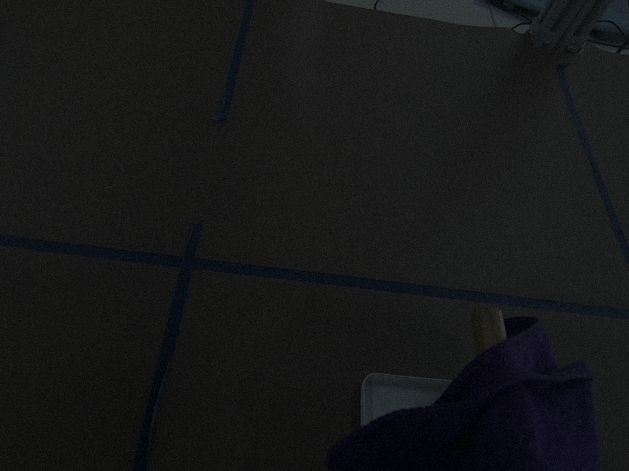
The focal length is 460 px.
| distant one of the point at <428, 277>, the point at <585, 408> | the point at <428, 277> |
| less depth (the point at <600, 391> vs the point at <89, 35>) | the point at <600, 391> |
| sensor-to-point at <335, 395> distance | 32.7 cm |
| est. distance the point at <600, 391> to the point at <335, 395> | 21.2 cm |
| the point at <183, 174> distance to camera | 41.1 cm |
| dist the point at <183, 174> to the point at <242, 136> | 7.2 cm |
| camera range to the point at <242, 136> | 44.5 cm |
